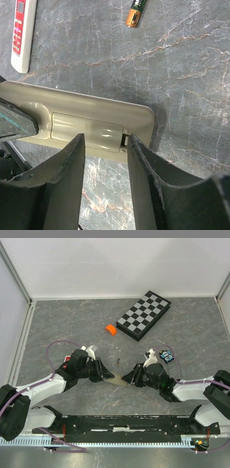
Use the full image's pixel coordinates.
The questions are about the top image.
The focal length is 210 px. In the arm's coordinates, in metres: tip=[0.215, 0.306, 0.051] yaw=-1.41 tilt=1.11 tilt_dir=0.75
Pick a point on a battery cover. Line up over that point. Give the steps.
Battery cover: pixel (86, 126)
Going straight down, the gripper lands at: (113, 136)
Error right in the picture ≈ -0.016 m
Error up in the picture ≈ 0.007 m
Picture right, in the arm's axes = (cos(yaw), sin(yaw)) = (cos(-1.41), sin(-1.41)) = (0.160, -0.987)
Picture up, in the arm's axes = (-sin(yaw), cos(yaw)) = (0.987, 0.160)
Move = error right × picture right + error up × picture up = -0.016 × (0.160, -0.987) + 0.007 × (0.987, 0.160) = (0.004, 0.017) m
Goal = tip + move = (0.215, 0.306) + (0.004, 0.017) = (0.219, 0.323) m
Length of the move = √(0.004² + 0.017²) = 0.017 m
Already lined up (within 0.02 m)? 0.017 < 0.02, so yes
